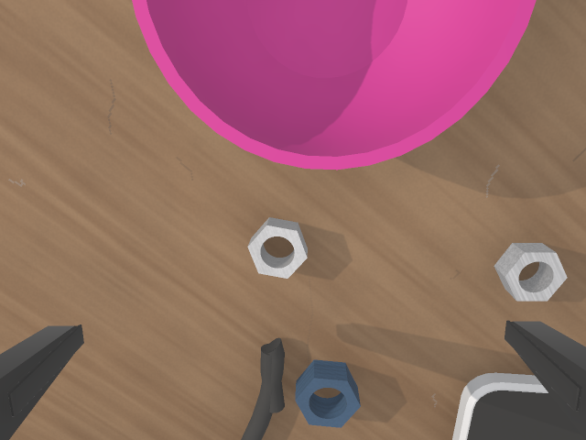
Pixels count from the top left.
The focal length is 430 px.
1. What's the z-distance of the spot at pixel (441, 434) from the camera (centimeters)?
15.8cm.
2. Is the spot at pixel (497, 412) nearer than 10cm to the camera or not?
No.
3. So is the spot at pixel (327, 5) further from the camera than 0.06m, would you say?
Yes.
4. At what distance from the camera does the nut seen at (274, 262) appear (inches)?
5.3in.
